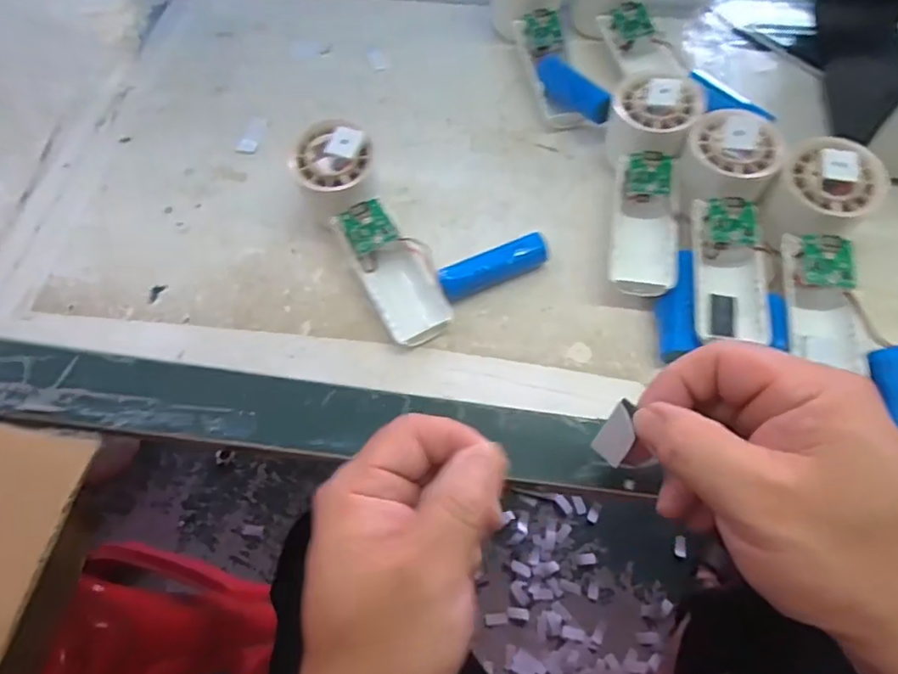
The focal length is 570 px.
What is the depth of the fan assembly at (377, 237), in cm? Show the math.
Edge pixels: (310, 126), (447, 327)
Real size ~ 15.7 cm
Apparent size = sqrt((447 - 310)**2 + (327 - 126)**2) = 243 px
Depth = focal length * real size / apparent size = 570 * 15.7 / 243 = 36.8 cm
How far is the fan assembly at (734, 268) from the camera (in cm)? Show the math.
Edge pixels: (735, 109), (717, 339)
Real size ~ 14.3 cm
Apparent size = sqrt((735 - 717)**2 + (339 - 109)**2) = 231 px
Depth = focal length * real size / apparent size = 570 * 14.3 / 231 = 35.3 cm
